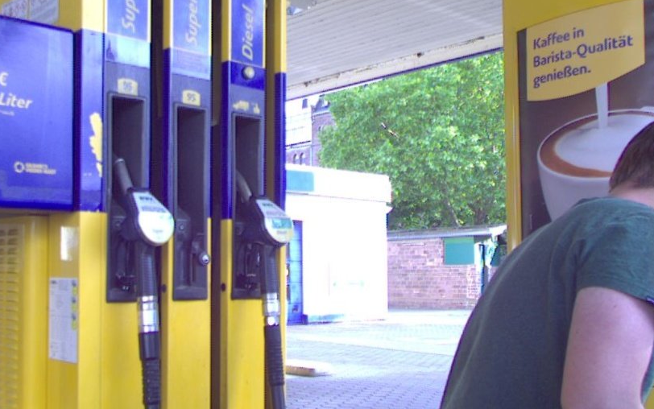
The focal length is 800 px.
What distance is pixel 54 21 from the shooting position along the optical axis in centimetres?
136

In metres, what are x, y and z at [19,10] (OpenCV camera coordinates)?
(-0.53, -0.32, 1.34)

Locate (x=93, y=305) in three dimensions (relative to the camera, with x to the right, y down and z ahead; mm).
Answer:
(-6393, 2661, 21249)

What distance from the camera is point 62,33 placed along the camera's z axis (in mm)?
1369

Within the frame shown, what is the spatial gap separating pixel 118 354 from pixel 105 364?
1888 millimetres

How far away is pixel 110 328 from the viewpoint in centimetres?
1924

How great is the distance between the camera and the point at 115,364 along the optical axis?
12.1 metres

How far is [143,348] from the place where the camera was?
15263 mm

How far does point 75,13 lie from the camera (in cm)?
139

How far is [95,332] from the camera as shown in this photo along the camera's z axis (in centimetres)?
1933

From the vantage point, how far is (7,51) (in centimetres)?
149

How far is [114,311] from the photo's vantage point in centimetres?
2007

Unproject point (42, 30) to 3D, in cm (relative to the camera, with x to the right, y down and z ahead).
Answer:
(-49, -29, 134)
